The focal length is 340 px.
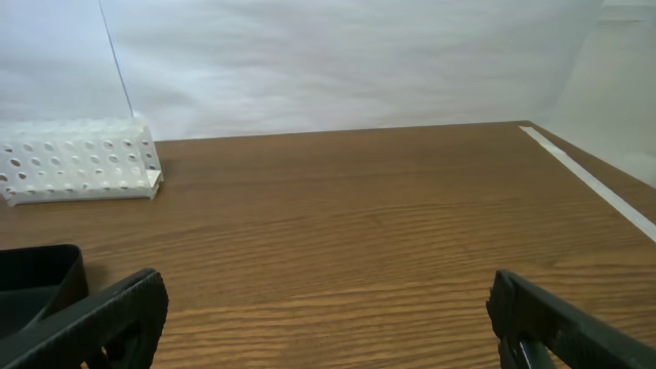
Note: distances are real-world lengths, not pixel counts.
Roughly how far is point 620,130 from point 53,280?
106.8 cm

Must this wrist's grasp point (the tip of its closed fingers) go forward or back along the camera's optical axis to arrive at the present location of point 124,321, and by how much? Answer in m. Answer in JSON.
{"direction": "back", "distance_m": 0.021}

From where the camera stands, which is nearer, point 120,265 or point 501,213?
point 120,265

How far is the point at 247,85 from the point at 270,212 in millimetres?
262

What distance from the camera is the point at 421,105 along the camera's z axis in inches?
25.58

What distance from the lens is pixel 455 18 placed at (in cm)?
57.2

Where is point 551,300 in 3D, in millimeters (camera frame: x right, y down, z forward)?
(50, 25, 74)

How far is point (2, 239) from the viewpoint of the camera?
37.1 centimetres

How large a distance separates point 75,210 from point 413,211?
1.403ft

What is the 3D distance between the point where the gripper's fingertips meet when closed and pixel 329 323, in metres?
0.21

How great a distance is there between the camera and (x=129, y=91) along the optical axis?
54.3 cm

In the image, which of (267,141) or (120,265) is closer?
(120,265)

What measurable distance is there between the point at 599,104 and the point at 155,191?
88.7 cm

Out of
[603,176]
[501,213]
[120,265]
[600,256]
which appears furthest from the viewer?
[603,176]

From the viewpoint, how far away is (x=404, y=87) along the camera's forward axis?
62.4 cm

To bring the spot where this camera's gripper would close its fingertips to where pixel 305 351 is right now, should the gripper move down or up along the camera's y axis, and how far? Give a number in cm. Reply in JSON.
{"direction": "down", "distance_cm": 10.2}

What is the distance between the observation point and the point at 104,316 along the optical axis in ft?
0.24

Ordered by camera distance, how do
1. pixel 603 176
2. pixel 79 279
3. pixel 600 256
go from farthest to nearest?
1. pixel 603 176
2. pixel 600 256
3. pixel 79 279

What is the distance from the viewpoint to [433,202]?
0.45 m

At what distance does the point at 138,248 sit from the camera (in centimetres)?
36.3

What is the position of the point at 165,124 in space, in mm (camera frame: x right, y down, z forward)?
(-284, -111, 581)

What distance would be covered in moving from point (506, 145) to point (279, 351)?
0.54m

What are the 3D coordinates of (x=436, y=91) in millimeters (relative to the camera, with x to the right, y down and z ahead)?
(207, -185, 640)

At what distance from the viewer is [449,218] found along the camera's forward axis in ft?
1.38

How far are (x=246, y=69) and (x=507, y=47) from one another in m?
0.48

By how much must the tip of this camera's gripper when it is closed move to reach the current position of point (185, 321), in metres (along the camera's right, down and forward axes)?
(-0.125, 0.087, 0.191)

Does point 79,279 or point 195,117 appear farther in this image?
point 195,117
